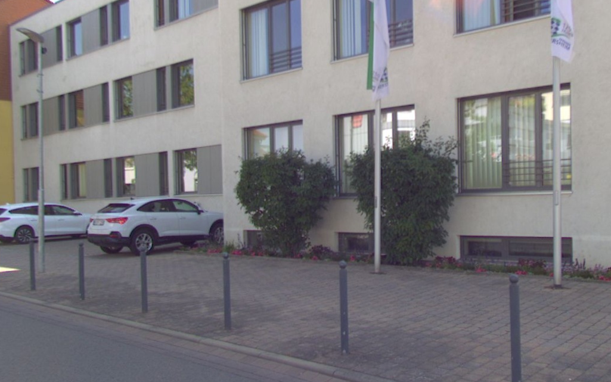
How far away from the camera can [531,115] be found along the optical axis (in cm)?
1168

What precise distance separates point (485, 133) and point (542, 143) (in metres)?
1.35

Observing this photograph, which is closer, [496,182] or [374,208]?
[374,208]

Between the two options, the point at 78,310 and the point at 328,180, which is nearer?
the point at 78,310

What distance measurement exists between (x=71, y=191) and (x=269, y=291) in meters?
22.2

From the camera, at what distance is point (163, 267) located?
45.8ft

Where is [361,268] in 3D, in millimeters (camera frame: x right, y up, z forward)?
(1142, -1521, 11918)

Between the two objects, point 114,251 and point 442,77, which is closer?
point 442,77

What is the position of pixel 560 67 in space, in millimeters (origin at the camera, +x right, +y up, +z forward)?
(4704, 2211, 10781)

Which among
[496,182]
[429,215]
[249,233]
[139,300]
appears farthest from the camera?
[249,233]

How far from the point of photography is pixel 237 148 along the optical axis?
16.9 meters

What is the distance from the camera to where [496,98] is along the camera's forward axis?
12.2m

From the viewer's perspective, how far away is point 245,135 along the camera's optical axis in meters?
16.9

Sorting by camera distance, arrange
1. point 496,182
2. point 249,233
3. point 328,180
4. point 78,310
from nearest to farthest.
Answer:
point 78,310, point 496,182, point 328,180, point 249,233

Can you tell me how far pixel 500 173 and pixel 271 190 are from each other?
500 centimetres

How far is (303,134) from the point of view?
15130 mm

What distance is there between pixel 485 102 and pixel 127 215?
976 cm

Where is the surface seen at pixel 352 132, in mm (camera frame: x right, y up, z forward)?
(1197, 1404, 14757)

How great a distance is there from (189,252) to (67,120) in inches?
630

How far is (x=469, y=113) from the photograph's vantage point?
12.5 meters

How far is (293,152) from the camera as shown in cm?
1352

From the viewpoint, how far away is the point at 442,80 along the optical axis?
489 inches

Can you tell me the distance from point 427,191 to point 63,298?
21.6ft
